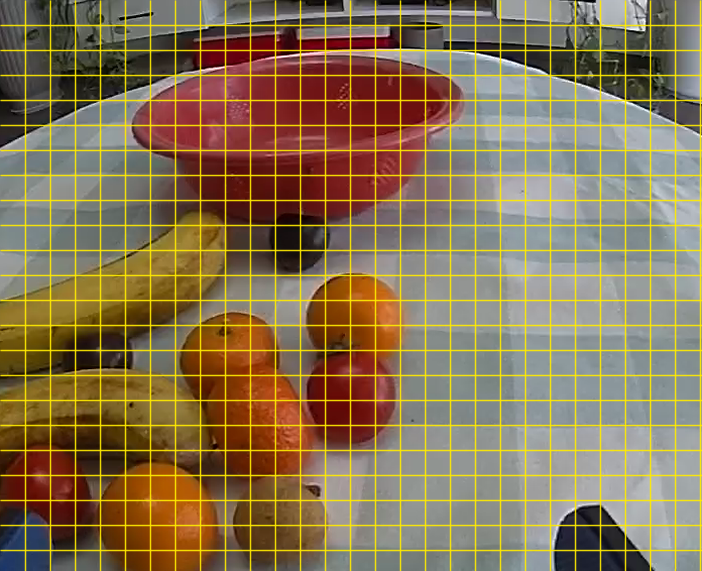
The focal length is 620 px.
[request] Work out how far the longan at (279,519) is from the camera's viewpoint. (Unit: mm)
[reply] 168mm.
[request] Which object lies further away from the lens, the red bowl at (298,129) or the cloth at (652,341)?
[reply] The red bowl.
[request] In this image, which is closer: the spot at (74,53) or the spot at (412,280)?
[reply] The spot at (412,280).
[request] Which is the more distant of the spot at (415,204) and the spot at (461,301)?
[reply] The spot at (415,204).
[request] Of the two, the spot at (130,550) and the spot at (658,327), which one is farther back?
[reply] The spot at (658,327).
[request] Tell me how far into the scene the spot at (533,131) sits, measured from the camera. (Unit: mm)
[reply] 444mm.
